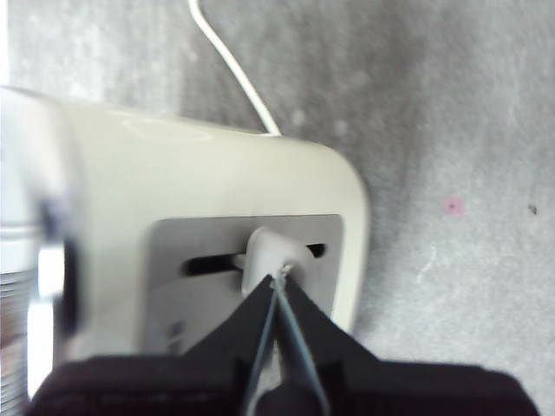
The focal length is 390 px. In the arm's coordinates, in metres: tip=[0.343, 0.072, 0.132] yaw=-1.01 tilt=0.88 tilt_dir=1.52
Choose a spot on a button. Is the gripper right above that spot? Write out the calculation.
Button: at (272, 253)
Where the gripper would land: (310, 279)
Offset right in the picture ≈ -0.009 m
Offset up in the picture ≈ 0.009 m
Picture right, in the arm's axes = (cos(yaw), sin(yaw)) = (cos(-1.01), sin(-1.01)) = (0.532, -0.847)
Picture up, in the arm's axes = (-sin(yaw), cos(yaw)) = (0.847, 0.532)
Move = offset right · picture right + offset up · picture up = -0.009 · (0.532, -0.847) + 0.009 · (0.847, 0.532) = (0.003, 0.012) m
Goal = tip + move = (0.343, 0.072) + (0.003, 0.012) = (0.346, 0.084) m
Distance to move = √(0.003² + 0.012²) = 0.012 m
Lined up (within 0.02 m)? 0.012 < 0.02, so yes
